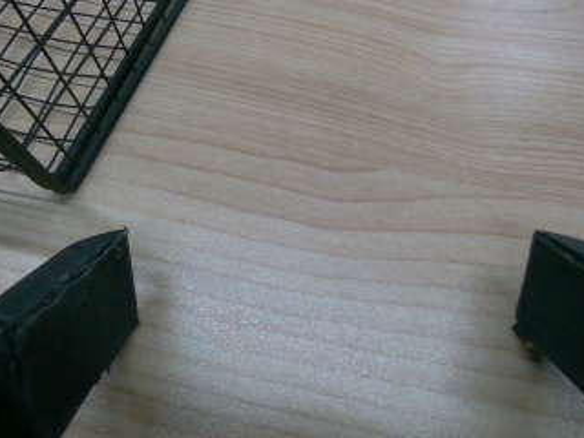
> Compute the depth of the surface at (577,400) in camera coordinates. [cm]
8.8cm
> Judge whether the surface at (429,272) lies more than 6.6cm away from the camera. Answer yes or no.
Yes
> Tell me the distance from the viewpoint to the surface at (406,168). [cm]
11.6cm
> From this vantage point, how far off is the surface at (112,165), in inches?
4.6in
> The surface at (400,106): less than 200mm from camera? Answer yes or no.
Yes
